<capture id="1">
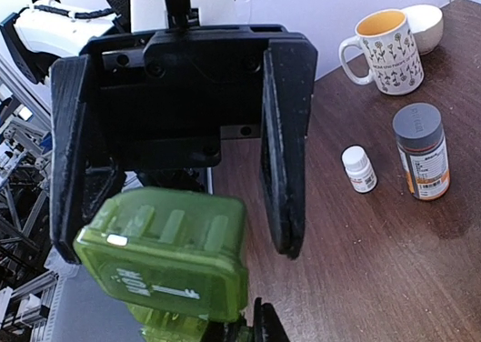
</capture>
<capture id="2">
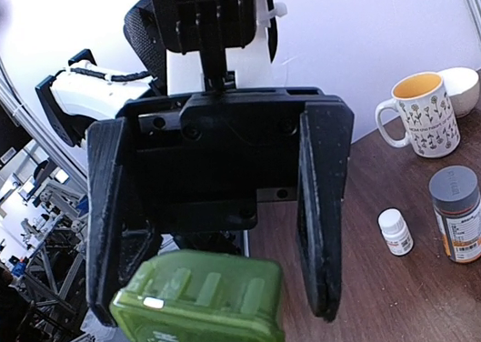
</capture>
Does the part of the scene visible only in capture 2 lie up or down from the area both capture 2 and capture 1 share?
up
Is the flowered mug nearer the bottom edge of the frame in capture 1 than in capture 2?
no
